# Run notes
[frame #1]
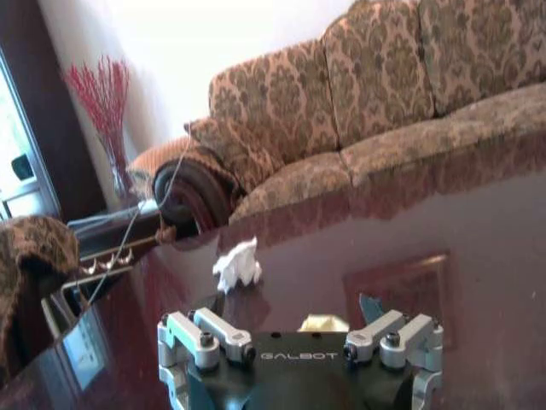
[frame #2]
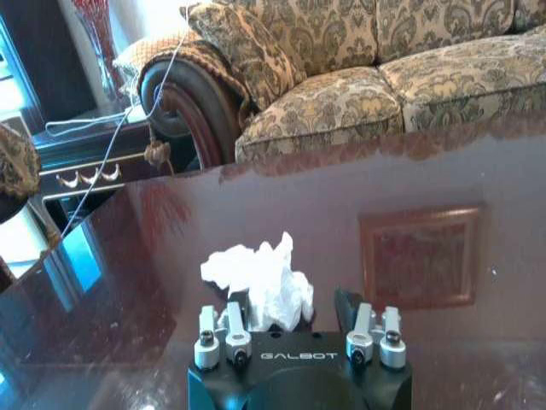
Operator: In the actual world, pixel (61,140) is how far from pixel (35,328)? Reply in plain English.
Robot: Around 1131 millimeters, point to point.
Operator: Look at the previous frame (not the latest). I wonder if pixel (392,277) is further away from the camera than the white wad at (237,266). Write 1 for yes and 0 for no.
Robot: 0
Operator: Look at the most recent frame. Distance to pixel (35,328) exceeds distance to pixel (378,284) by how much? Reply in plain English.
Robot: I'd say 50 millimeters.
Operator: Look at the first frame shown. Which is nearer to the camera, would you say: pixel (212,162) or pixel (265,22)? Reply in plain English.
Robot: Pixel (212,162) sits closer.
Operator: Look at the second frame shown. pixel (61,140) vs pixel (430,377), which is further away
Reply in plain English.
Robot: Looks like pixel (61,140).
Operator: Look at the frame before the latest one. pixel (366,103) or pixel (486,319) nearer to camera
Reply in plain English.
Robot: Pixel (486,319) is in front.
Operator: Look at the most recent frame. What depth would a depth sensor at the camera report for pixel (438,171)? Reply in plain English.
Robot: About 345 millimeters from the camera.
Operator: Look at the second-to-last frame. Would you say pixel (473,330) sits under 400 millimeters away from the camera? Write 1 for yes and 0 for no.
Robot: 1
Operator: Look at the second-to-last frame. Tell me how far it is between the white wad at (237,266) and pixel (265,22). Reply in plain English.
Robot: Roughly 1721 millimeters.
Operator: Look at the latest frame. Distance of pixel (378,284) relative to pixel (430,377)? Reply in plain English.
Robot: roughly 68 millimeters
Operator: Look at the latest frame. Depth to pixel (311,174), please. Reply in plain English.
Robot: Somewhere near 414 millimeters.
